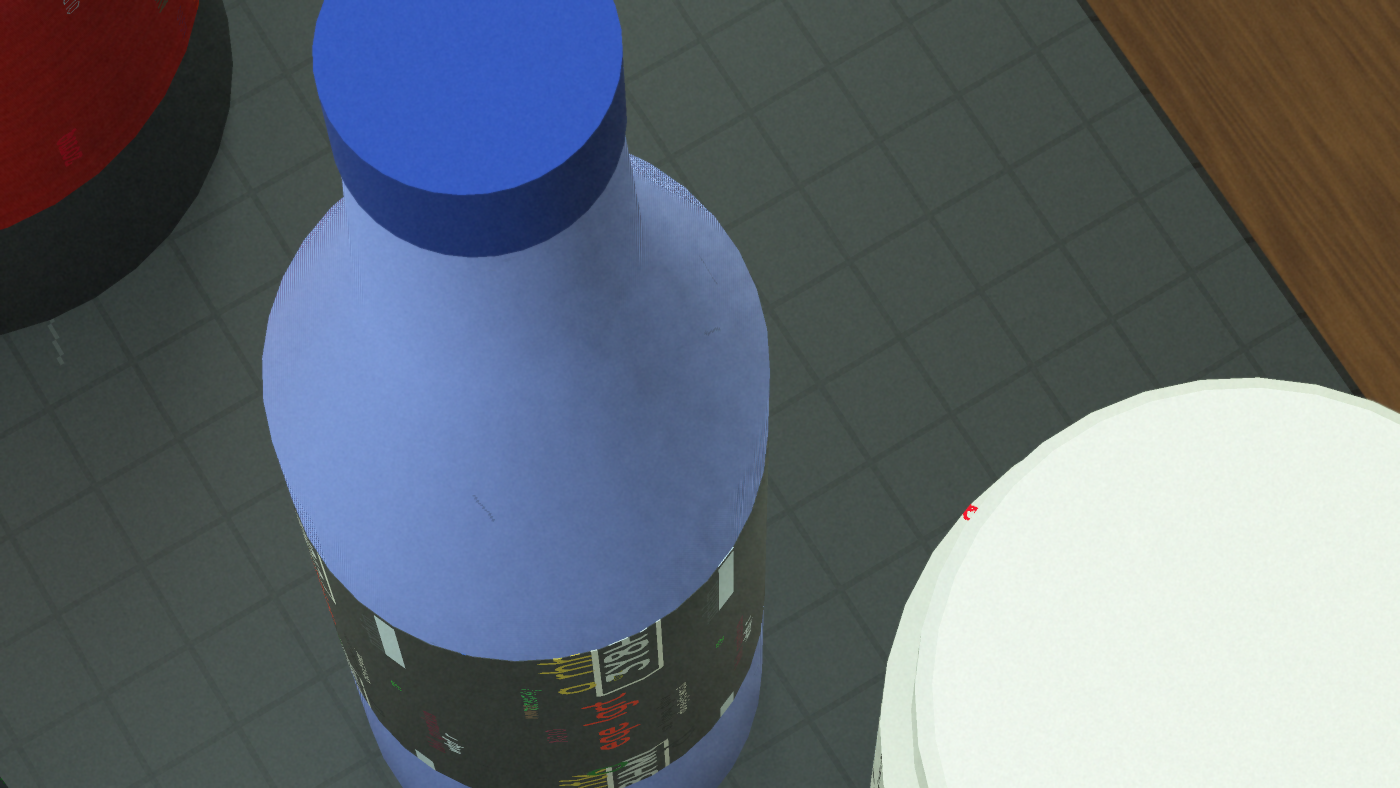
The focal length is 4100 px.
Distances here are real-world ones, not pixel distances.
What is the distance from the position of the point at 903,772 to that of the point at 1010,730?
0.021 m

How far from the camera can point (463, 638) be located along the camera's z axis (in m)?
0.490

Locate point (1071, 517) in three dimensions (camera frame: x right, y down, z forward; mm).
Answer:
(45, 15, 499)

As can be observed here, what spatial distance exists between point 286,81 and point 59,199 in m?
0.061

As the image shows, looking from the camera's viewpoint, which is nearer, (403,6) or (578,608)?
(403,6)

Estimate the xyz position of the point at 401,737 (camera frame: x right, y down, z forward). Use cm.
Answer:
(-4.1, 4.7, 56.4)

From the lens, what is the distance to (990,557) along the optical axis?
49.8cm

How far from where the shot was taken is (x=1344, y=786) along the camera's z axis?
0.488 metres

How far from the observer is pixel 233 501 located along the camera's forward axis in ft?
2.046

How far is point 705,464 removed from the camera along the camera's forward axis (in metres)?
0.472

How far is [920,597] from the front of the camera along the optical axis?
1.691 ft

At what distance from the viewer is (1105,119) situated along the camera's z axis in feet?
2.108

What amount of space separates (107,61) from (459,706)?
11.2 cm

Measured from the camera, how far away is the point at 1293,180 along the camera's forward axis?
5.195 ft

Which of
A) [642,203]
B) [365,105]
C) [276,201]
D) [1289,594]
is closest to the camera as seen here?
[365,105]

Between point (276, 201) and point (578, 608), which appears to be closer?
point (578, 608)

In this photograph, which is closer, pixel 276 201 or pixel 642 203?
pixel 642 203

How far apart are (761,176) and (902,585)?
70 mm

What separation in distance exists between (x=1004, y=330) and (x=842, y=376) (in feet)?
0.086

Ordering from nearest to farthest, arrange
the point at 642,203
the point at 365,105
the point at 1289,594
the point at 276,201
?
the point at 365,105 < the point at 642,203 < the point at 1289,594 < the point at 276,201

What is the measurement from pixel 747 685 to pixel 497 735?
0.189 ft

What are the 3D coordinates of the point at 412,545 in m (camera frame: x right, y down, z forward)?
(-0.033, 0.017, 0.469)

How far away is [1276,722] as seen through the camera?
0.491 m
